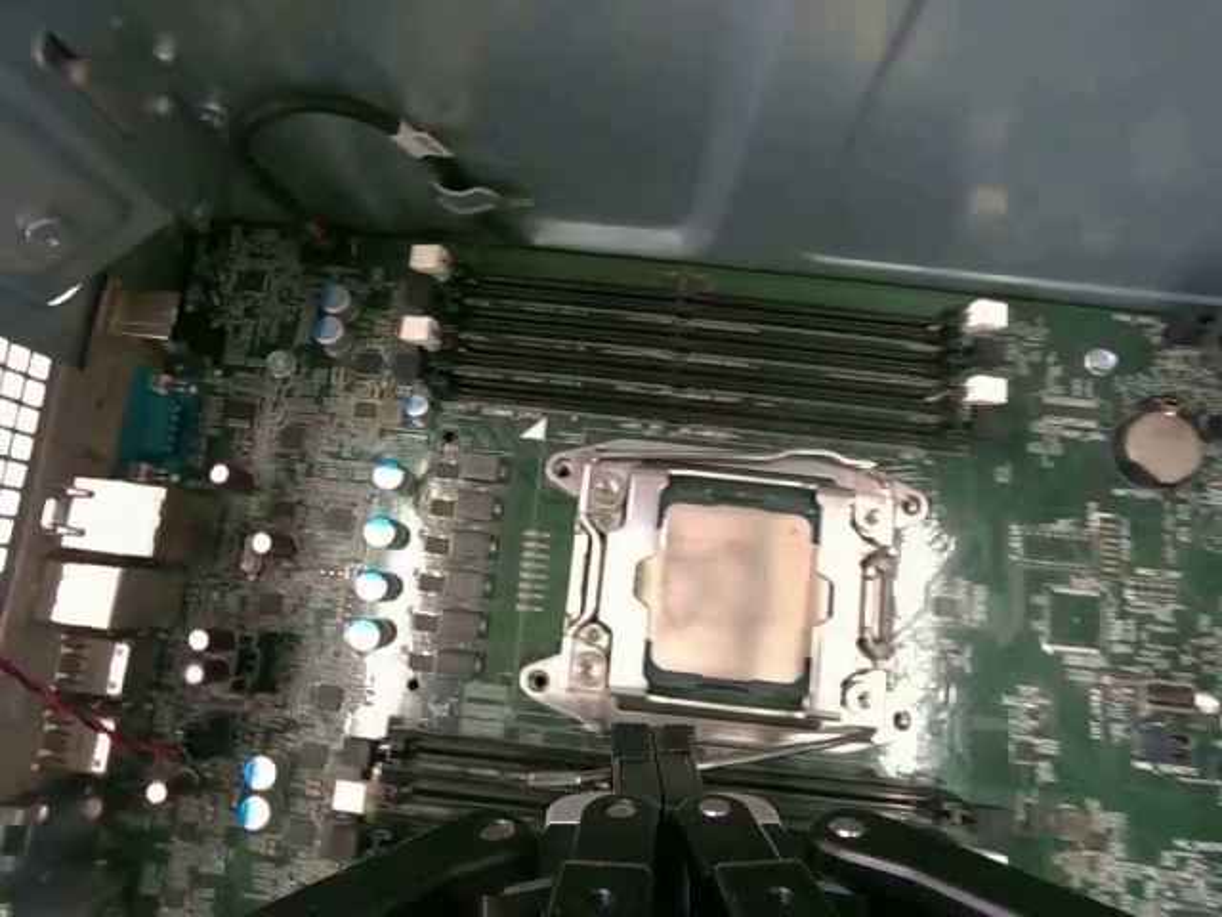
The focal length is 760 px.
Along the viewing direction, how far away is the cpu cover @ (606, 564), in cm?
19.6
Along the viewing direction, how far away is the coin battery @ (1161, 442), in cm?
20.1
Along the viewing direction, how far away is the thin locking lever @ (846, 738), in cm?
19.1
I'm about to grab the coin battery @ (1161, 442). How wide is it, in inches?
0.9
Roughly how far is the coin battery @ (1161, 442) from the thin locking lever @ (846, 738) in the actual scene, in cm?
11.7
